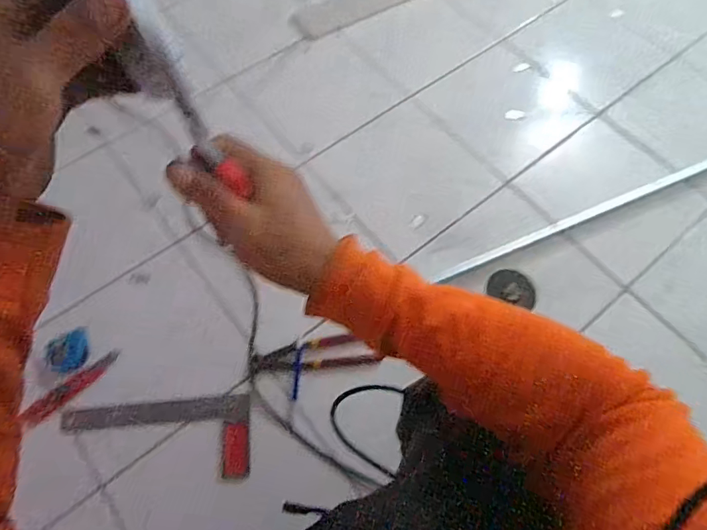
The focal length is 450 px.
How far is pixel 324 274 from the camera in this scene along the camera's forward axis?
0.314 meters

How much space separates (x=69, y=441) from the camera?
2.313 feet

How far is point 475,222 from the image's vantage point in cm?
87.8

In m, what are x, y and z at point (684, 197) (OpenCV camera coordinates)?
(0.663, -0.136, 0.910)

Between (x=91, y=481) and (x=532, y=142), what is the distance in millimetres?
1032

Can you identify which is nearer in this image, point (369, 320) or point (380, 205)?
point (369, 320)

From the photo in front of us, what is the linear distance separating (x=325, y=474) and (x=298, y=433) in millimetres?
74

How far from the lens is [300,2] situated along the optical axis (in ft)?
3.992

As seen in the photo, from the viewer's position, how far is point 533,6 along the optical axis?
112.2 cm

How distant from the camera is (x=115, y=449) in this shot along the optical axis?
27.87 inches

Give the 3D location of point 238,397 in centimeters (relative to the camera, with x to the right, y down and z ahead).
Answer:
(-18.8, 21.6, 74.2)

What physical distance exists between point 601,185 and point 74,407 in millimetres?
1043

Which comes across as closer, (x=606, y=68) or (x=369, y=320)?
(x=369, y=320)

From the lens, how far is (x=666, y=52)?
1030 millimetres

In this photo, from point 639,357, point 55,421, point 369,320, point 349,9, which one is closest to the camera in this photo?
point 369,320

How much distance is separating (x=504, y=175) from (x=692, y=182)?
37.7cm

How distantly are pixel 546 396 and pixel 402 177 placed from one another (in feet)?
2.313

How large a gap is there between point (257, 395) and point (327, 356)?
5.04 inches

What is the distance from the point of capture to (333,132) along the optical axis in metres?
0.991

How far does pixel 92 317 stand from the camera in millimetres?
786

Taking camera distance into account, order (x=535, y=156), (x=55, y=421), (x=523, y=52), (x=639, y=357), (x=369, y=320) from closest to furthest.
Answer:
(x=369, y=320)
(x=55, y=421)
(x=639, y=357)
(x=535, y=156)
(x=523, y=52)

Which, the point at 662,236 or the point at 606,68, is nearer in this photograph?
the point at 662,236

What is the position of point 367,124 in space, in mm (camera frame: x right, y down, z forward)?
(31, -317, 1026)
